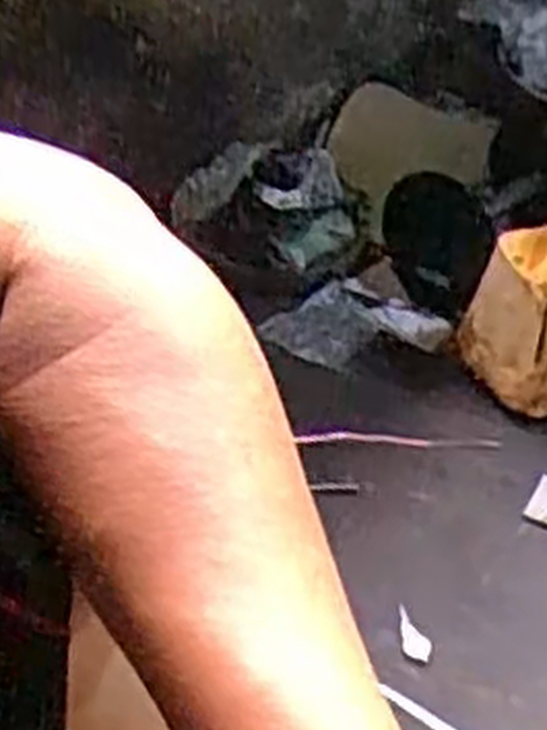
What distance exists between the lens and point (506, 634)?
0.849 m

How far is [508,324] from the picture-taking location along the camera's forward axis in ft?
3.177

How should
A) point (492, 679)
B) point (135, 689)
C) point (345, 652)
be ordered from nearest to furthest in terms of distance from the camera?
point (345, 652) → point (135, 689) → point (492, 679)

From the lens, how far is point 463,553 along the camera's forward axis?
2.954 feet

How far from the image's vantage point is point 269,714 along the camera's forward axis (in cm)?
26.7

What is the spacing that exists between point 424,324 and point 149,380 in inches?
31.21

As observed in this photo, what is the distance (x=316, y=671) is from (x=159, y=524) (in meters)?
0.050

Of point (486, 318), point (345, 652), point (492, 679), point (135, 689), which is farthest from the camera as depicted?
point (486, 318)

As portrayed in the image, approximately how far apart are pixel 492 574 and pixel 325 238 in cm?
34.8

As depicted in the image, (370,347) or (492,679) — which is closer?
(492,679)

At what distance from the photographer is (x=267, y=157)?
1110 mm

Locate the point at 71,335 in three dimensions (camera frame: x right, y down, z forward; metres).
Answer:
(-0.049, -0.007, 0.302)

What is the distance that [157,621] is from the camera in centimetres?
28.3

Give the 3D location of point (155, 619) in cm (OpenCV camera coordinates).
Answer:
(-2.7, 5.9, 28.4)

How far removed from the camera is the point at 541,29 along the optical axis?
1335 millimetres

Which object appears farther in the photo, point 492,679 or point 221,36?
point 221,36

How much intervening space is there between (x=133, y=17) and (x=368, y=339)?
0.320 metres

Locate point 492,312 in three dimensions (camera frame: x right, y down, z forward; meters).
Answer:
(0.173, -0.041, 0.985)

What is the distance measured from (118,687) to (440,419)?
635 mm

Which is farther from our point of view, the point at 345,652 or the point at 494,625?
the point at 494,625

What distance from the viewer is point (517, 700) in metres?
0.804

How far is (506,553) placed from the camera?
0.903 meters

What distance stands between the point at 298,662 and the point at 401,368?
2.516ft
